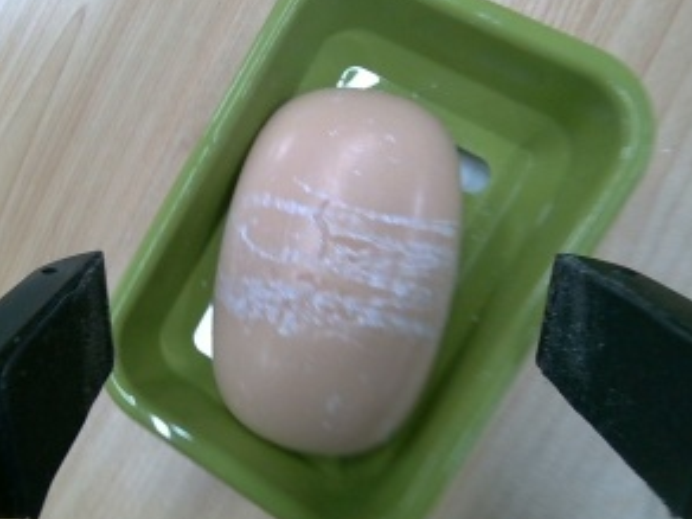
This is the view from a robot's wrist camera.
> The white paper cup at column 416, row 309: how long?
I can't answer that: there isn't a white paper cup in the photo.
> How broad is the pink soap at column 340, row 264?
I'd say 55 mm.
> Where in the image can you see the green dish?
column 600, row 117
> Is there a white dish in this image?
no
